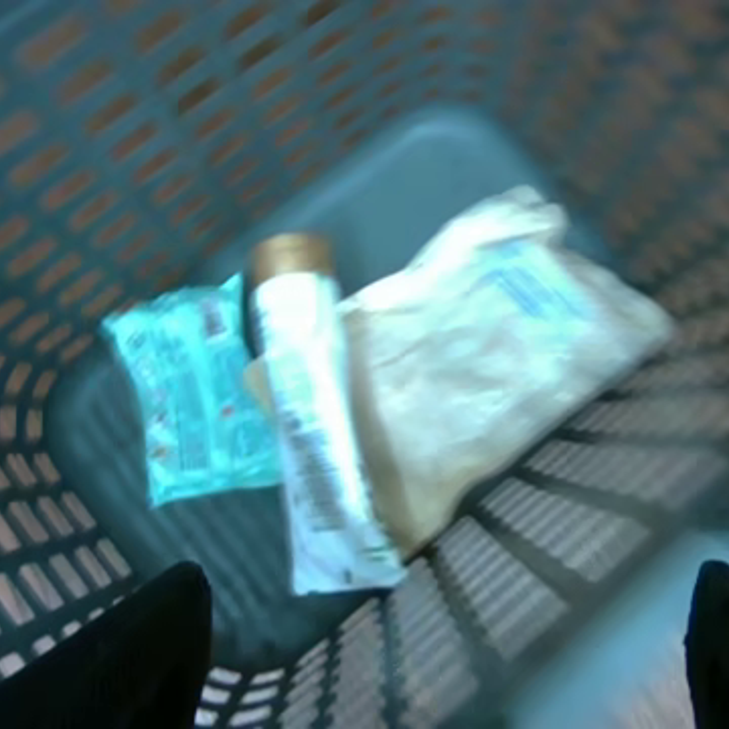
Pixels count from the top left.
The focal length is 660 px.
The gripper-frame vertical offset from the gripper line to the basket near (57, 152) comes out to 3 cm up.
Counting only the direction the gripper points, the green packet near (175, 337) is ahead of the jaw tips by 29 cm.
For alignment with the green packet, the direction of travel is left.
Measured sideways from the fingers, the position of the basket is 16 cm to the left.
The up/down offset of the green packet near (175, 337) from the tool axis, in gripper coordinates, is 9 cm down.
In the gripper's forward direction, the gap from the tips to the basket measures 22 cm.
